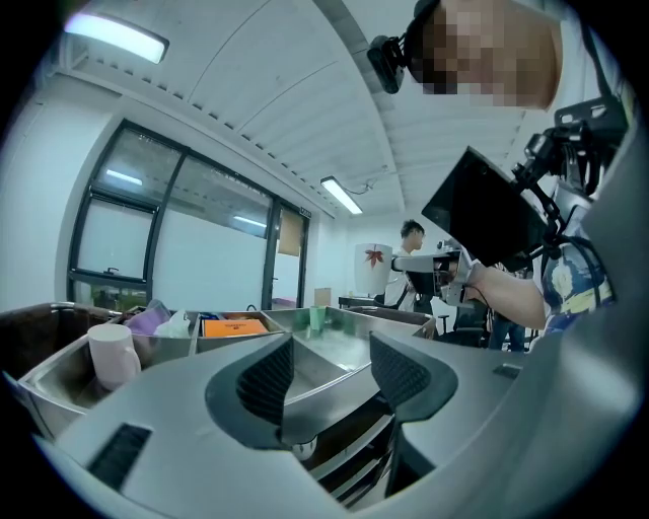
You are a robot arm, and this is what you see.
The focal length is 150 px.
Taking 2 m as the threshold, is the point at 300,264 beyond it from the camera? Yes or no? Yes.
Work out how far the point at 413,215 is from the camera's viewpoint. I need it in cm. Looks like 308.8 cm.
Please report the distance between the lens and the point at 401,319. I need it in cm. The depth is 75.5 cm.
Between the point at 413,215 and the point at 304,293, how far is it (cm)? They're about 296.7 cm apart.
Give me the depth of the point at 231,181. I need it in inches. The point at 231,181 sits about 78.4 in away.
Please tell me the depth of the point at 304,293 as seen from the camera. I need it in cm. That's 324.1 cm.
